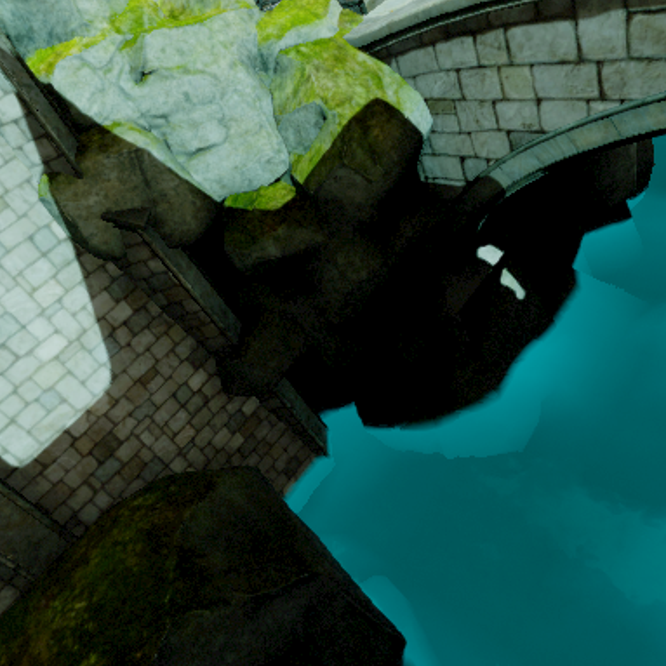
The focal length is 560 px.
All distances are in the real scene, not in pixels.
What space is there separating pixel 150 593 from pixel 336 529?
23.1 ft

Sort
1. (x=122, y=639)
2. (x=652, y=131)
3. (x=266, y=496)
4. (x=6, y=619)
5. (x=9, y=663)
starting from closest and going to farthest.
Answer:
1. (x=652, y=131)
2. (x=122, y=639)
3. (x=9, y=663)
4. (x=6, y=619)
5. (x=266, y=496)

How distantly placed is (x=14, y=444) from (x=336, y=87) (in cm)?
730

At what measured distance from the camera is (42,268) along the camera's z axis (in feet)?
28.0

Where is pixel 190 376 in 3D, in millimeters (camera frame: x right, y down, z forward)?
(-2644, 765, 10562)

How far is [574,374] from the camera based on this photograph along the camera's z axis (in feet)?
43.8

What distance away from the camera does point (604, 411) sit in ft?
43.6

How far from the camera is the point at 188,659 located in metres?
7.03

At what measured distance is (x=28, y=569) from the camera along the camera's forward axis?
875cm

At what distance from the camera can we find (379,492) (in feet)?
46.8

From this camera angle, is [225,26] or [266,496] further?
[266,496]

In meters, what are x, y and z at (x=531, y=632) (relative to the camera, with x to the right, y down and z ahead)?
(3.87, 5.75, 11.21)

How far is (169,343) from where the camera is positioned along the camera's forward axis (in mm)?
10158

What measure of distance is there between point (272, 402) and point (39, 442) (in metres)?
4.31

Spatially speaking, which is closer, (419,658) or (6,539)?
(6,539)

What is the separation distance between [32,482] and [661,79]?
10.4 m

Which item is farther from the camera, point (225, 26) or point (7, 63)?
point (225, 26)

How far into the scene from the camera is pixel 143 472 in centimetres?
1036

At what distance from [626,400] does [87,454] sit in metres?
11.8

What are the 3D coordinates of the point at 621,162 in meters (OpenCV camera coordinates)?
(6.63, -3.94, 12.28)

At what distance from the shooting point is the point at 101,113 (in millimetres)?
8376

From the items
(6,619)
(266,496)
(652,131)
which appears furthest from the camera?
(266,496)

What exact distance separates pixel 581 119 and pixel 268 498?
737 cm
